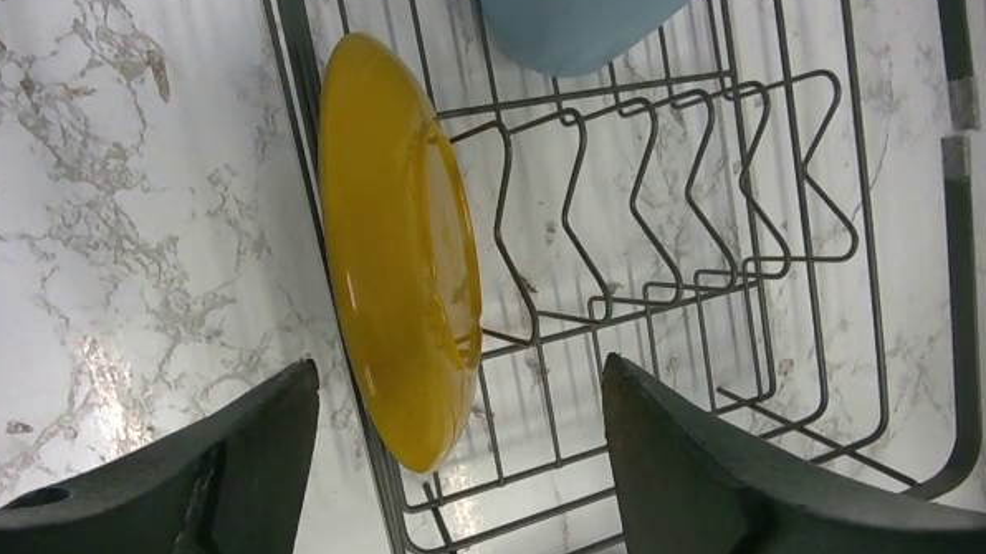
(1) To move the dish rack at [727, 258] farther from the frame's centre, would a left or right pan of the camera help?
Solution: Left
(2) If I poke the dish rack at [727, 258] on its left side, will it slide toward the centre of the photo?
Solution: No
